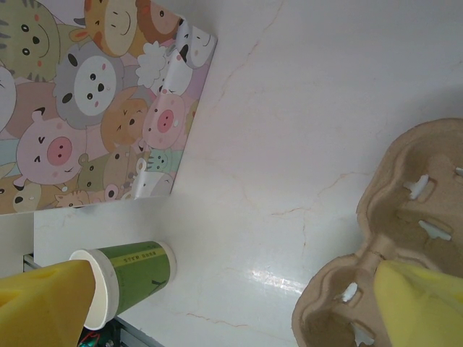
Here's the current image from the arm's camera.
- Suppose the brown pulp cup carrier at <410, 206> is to be moved into the lidless green cup at <132, 271>'s column of the photo. Is the needed shift toward the right?
(A) yes
(B) no
- (B)
- Splitting the photo down the middle, which half would be safe to throw away if the brown pulp cup carrier at <410, 206> is needed, right or left?
(A) right
(B) left
- (B)
- After spinning the image a half circle, would the lidless green cup at <132, 271> lie right or left of centre?
(A) left
(B) right
- (B)
